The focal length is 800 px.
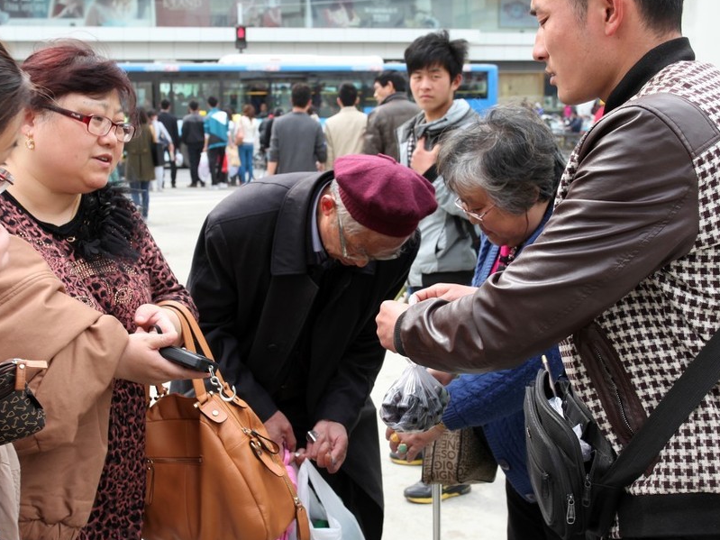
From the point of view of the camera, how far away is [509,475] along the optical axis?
237cm

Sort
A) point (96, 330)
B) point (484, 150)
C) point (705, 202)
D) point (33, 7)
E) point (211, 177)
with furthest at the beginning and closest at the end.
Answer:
point (33, 7) > point (211, 177) > point (484, 150) > point (96, 330) > point (705, 202)

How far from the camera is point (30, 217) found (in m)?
1.83

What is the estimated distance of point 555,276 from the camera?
138 cm

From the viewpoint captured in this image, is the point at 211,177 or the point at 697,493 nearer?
the point at 697,493

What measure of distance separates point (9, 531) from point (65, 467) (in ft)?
0.84

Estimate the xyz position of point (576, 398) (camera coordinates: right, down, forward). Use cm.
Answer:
(41, 25, 154)

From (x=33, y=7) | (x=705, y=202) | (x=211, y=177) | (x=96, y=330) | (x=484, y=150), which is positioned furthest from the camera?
(x=33, y=7)

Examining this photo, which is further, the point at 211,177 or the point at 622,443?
the point at 211,177

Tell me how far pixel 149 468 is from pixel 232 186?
16494 millimetres

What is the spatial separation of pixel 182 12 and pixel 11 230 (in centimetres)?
3671

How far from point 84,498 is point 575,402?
1.02 m

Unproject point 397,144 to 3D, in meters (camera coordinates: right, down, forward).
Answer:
(0.29, -0.98, 6.24)

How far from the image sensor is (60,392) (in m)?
1.53

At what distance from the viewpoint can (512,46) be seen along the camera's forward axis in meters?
38.3

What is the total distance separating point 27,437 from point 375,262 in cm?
126

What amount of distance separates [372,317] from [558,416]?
3.85 feet

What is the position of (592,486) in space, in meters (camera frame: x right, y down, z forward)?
(0.42, 0.39, 1.46)

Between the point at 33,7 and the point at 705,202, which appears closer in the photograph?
the point at 705,202

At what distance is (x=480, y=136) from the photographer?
7.29 ft

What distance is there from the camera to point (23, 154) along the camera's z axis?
73.6 inches

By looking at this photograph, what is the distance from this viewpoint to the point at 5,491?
139 cm

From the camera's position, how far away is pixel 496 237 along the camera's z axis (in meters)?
2.26
